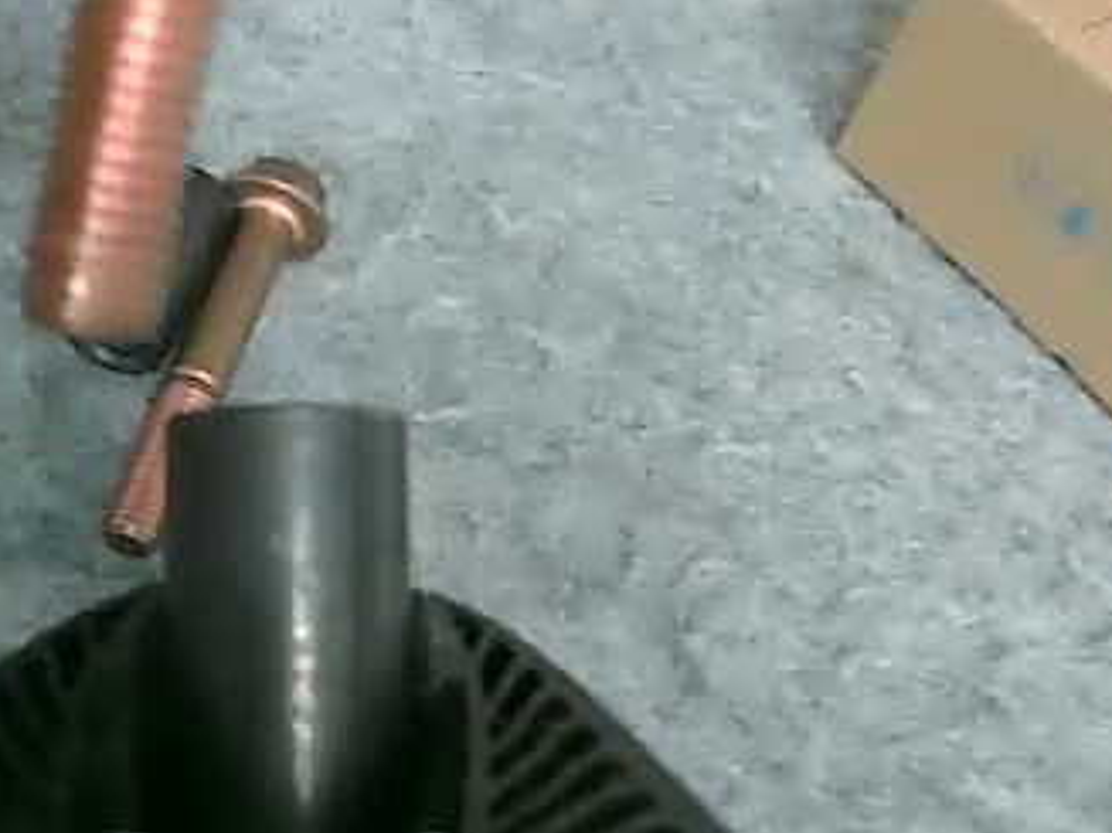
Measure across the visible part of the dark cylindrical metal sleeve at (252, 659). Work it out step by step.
Physical size ≈ 2.0 cm
Edge pixels: (147, 659), (416, 659)
Apparent size = 416 - 147 = 269 px
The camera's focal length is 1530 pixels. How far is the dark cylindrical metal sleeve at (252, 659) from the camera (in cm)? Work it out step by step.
Distance = focal length · physical size / apparent size = 1530 · 2.0 / 269 = 11.4 cm
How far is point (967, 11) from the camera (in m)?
0.260
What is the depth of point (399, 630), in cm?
11.5
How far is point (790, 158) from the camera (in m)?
0.298
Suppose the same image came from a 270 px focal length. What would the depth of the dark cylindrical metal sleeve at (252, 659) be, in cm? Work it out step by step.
Distance = focal length · physical size / apparent size = 270 · 2.0 / 269 = 2.0 cm
